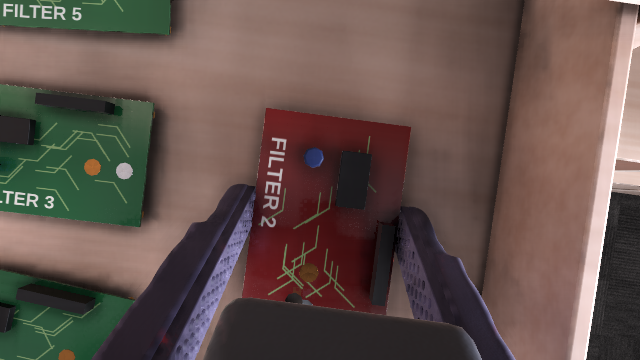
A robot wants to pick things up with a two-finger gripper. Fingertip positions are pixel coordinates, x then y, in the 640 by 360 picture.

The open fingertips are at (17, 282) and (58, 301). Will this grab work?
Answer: No

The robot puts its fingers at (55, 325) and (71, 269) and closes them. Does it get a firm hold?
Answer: Yes

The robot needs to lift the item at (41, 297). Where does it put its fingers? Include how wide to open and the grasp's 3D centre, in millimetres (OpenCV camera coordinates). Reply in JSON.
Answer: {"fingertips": [[53, 326], [67, 267]], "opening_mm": 29, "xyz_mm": [-123, 55, 186]}

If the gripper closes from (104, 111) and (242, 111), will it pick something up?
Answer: No

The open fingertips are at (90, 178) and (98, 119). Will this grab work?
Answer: No

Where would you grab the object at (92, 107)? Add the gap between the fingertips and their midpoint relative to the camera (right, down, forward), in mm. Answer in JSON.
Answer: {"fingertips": [[77, 135], [80, 75]], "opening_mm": 28, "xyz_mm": [-113, -35, 185]}

